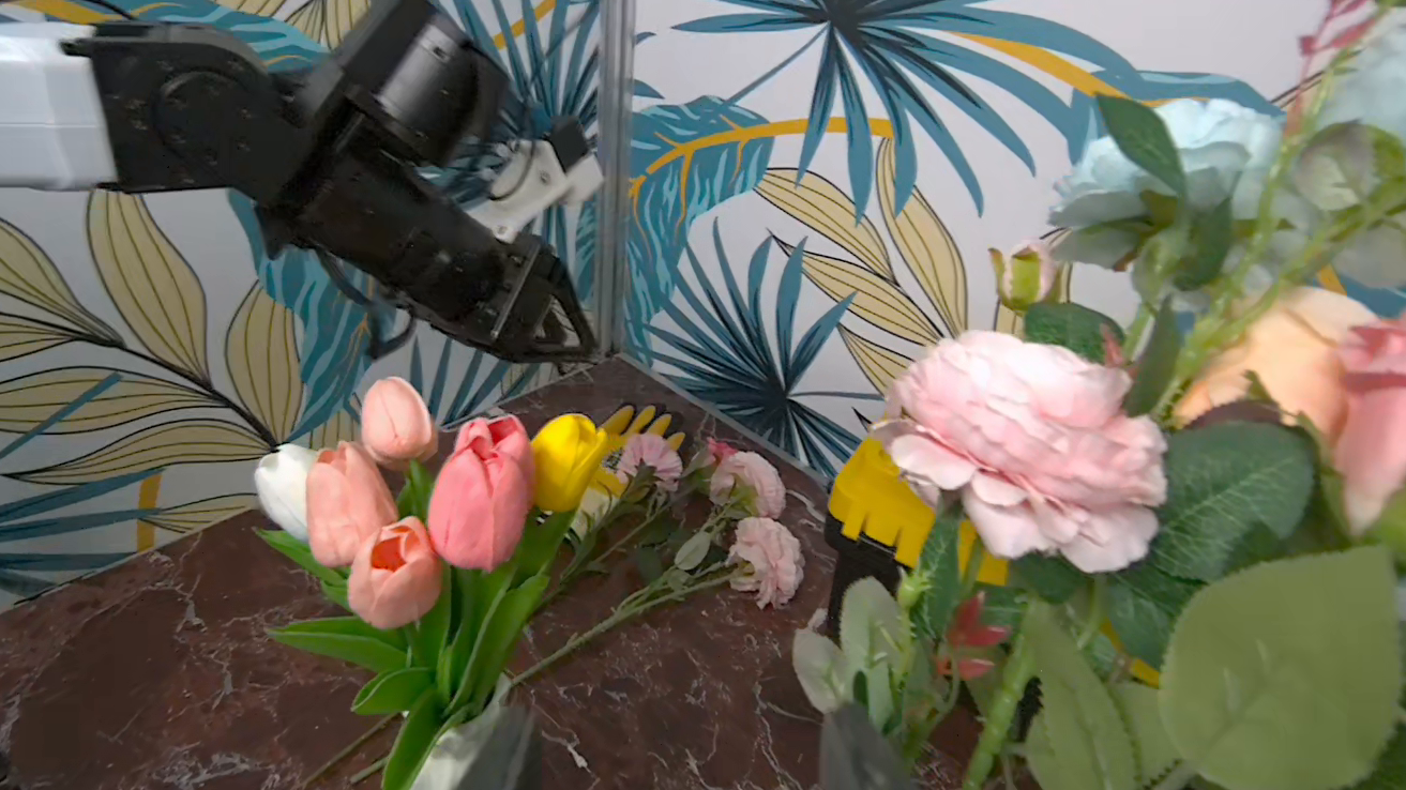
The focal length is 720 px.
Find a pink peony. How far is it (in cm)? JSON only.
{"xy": [1007, 425], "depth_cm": 19.5}
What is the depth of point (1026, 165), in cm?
63.8
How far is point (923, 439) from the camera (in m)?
0.209
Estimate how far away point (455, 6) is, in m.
0.773
